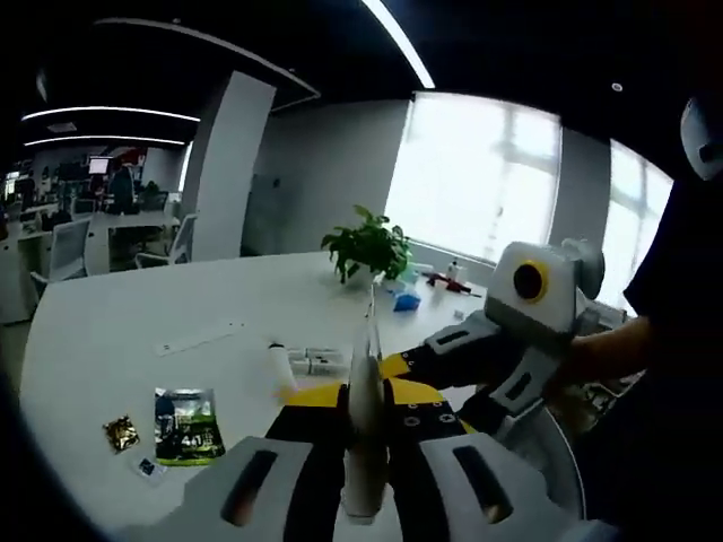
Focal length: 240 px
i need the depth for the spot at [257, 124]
2.43m from the camera.
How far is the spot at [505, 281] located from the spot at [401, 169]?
It's about 2.64m.
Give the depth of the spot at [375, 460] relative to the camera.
Its depth is about 0.07m.
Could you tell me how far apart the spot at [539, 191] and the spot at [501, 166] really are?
Close to 0.48m.
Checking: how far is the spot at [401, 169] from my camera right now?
2.51m.
